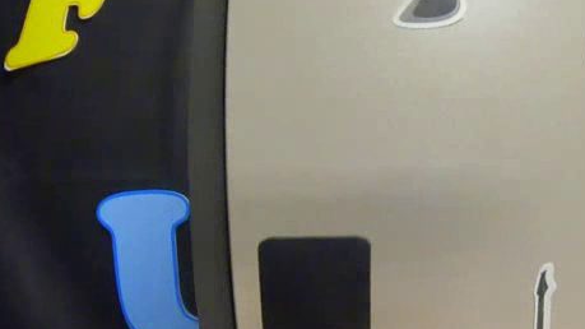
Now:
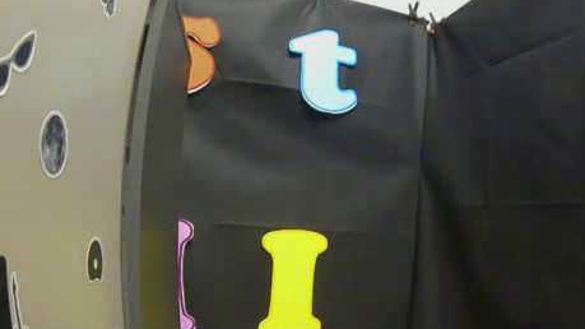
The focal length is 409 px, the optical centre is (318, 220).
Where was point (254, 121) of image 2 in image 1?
out of view
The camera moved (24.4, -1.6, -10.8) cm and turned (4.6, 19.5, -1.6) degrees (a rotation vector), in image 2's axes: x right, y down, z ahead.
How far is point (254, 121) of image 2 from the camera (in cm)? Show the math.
Same point in image 1: out of view, so can't triangulate
Depth by eye ≈ 47.6 cm
